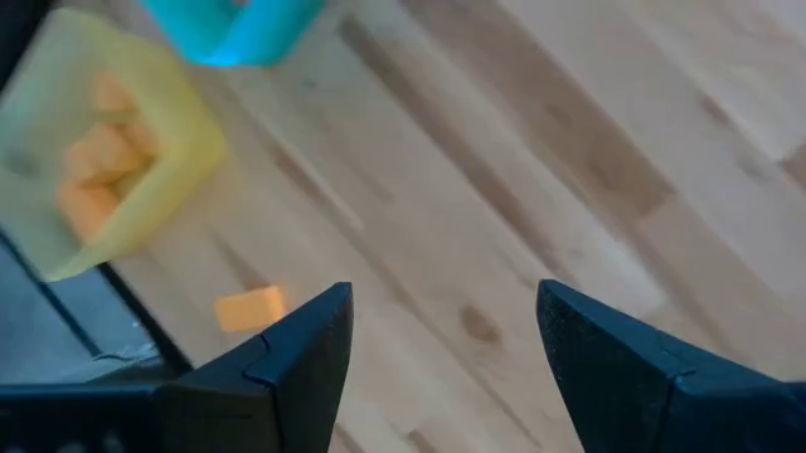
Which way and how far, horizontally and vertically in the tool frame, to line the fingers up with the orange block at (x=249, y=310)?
It's 0.144 m to the left and 0.129 m down.

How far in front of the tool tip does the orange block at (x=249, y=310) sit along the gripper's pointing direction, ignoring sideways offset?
0.198 m in the pointing direction.

